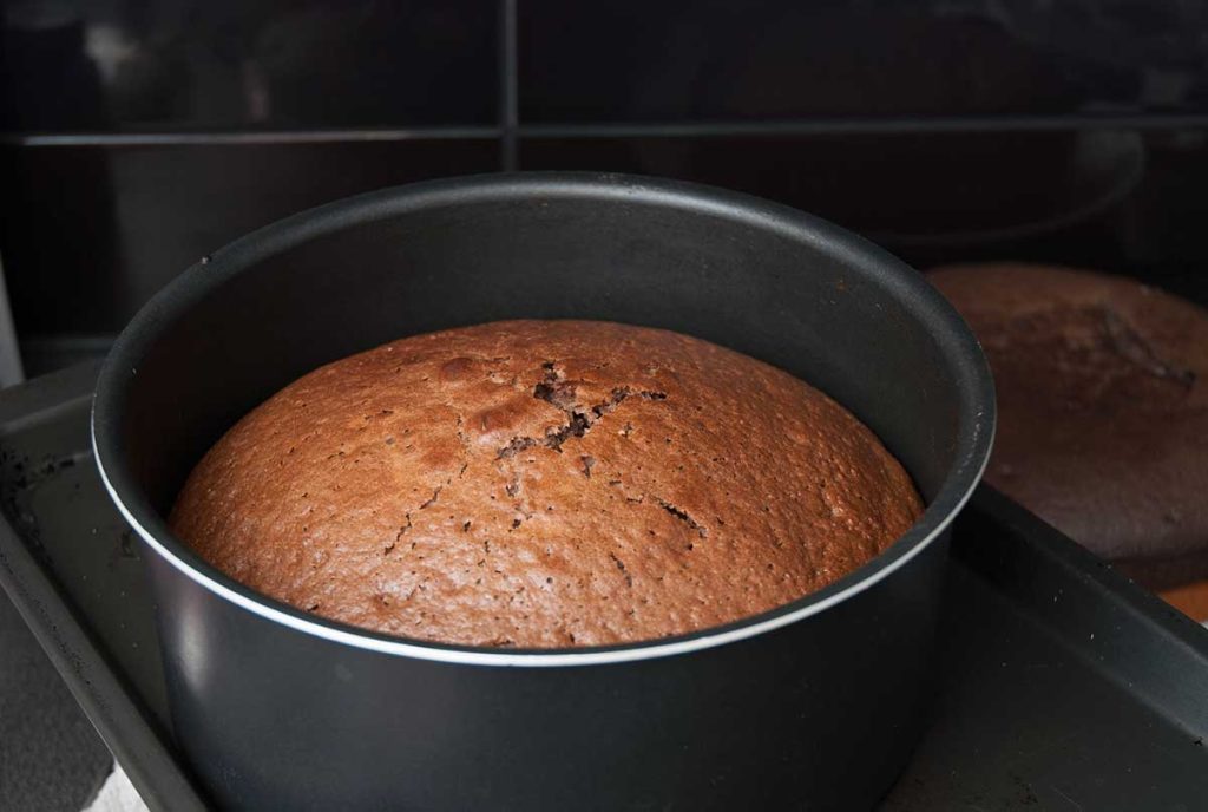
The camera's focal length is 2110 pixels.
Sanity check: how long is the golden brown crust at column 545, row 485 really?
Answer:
18.3 cm
